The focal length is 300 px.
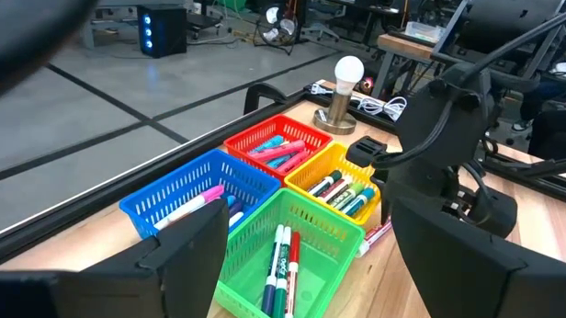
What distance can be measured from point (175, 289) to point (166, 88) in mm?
2990

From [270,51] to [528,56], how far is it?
4367mm

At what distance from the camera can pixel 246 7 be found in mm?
5364

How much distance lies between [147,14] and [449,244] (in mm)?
3838

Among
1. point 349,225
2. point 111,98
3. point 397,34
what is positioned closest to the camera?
point 349,225

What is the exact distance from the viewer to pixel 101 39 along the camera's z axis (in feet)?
11.430

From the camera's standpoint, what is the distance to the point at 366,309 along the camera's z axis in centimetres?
32.0

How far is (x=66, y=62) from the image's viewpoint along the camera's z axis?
2.930 metres

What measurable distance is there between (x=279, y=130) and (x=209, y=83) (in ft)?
8.831

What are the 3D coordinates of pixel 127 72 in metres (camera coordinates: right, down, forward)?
(-1.545, -0.861, 2.958)

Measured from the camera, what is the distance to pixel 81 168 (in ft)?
5.614

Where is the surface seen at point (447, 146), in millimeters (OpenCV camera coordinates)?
(131, -10, 233)

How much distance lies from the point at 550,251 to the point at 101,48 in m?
4.089

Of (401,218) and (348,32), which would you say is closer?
(401,218)

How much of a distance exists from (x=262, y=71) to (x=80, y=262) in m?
3.471

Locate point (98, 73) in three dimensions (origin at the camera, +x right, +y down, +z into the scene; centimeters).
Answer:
(-175.0, -80.7, 282.9)

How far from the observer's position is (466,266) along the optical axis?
0.227 feet

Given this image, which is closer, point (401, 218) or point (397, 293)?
point (401, 218)

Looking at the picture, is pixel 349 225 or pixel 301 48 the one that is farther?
pixel 301 48

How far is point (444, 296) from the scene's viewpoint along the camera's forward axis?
0.255 ft

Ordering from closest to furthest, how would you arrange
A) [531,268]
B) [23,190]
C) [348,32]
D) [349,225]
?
1. [531,268]
2. [349,225]
3. [23,190]
4. [348,32]

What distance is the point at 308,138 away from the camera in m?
0.527

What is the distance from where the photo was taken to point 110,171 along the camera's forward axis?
1.732m
